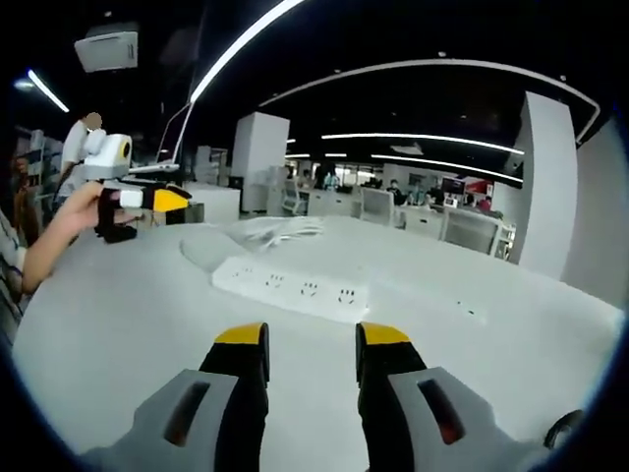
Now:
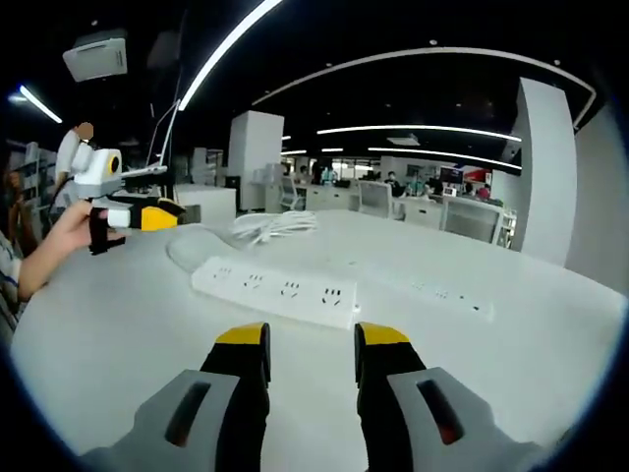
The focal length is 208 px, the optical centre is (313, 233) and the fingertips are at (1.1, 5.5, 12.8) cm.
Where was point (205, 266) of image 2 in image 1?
[225, 266]
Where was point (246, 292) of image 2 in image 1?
[267, 291]
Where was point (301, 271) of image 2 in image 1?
[313, 274]
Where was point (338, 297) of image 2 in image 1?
[352, 297]
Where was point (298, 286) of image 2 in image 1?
[316, 286]
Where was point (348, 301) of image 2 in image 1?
[361, 301]
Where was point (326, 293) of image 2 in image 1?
[342, 293]
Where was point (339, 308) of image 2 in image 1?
[353, 307]
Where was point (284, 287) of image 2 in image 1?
[303, 287]
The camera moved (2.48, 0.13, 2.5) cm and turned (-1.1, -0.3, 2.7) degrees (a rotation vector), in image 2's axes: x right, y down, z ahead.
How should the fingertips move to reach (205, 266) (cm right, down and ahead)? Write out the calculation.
Same point in image 1: (225, 266)
Lens distortion: too large to triangulate
Depth by eye: about 25.3 cm
Right of the camera: about -14.6 cm
Down from the camera: about 4.5 cm
From the fingertips = (right, down, depth) - fingertips = (-14.6, 4.5, 25.3) - (1.1, 5.5, 12.8) = (-15.7, -1.0, 12.5) cm
If I closed now, would that point be between the fingertips? no
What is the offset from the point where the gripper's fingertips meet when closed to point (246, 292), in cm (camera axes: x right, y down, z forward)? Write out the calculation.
Same point in image 1: (267, 291)
Lens distortion: too large to triangulate
Depth by eye: about 22.4 cm
Right of the camera: about -7.8 cm
Down from the camera: about 6.7 cm
From the fingertips = (right, down, depth) - fingertips = (-7.8, 6.7, 22.4) - (1.1, 5.5, 12.8) = (-8.9, 1.2, 9.6) cm
If I closed now, would that point be between the fingertips? no
